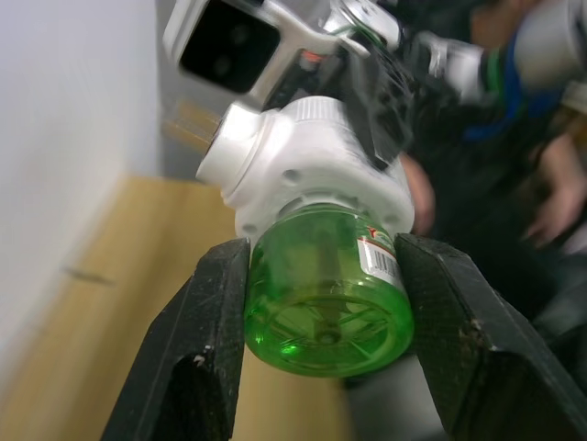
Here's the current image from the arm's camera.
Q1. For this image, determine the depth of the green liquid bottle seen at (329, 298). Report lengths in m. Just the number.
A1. 0.077

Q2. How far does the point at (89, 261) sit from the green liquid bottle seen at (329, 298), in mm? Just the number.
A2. 418

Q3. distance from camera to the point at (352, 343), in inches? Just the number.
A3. 3.6

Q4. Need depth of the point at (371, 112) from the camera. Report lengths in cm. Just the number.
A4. 11.7

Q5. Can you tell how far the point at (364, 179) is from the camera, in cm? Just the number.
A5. 10.6

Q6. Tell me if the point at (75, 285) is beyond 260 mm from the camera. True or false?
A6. true

